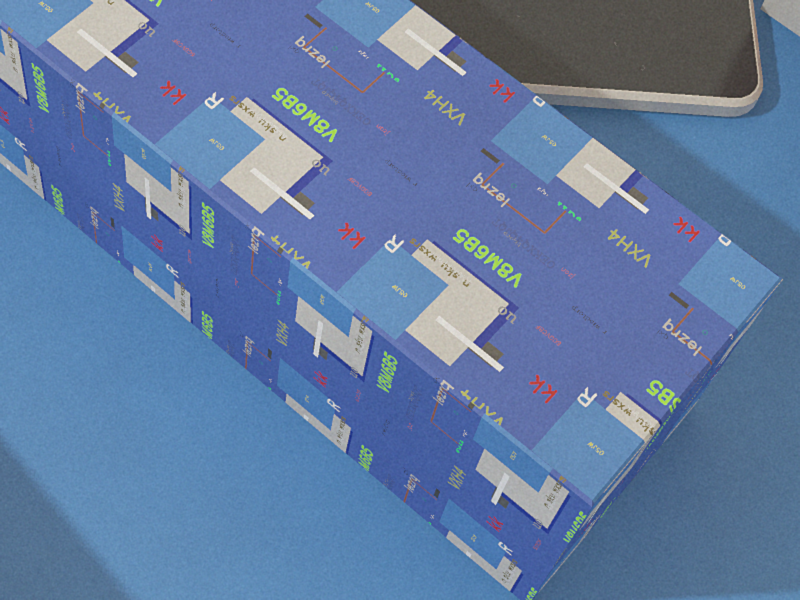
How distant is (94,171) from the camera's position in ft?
1.24

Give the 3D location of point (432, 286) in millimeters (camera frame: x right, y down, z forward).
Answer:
(7, -3, 336)

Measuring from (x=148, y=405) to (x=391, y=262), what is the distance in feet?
0.30

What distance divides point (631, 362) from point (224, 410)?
0.11m

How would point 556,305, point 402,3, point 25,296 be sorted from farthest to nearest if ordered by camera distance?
point 25,296
point 402,3
point 556,305

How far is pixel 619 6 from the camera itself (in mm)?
460

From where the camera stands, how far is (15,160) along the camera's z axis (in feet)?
1.35

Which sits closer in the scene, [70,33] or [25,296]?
[70,33]

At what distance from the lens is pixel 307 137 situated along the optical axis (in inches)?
13.78

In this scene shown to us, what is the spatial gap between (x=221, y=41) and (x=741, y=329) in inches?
5.29

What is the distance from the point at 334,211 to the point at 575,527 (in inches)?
3.37

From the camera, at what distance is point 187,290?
1.281ft

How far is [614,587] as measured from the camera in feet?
1.27

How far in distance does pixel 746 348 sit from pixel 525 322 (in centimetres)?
10.9

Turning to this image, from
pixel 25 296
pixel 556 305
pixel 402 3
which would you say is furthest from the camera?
pixel 25 296

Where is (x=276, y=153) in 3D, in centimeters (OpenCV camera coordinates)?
(-2.7, -3.3, 34.7)

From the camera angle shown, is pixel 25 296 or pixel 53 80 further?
pixel 25 296

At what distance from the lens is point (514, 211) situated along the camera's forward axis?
34.7 cm

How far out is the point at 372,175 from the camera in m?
0.35

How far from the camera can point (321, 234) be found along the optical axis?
0.34 meters

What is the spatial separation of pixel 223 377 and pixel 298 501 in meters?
0.04

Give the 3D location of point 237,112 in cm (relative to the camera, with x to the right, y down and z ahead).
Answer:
(-3.7, -4.2, 35.1)
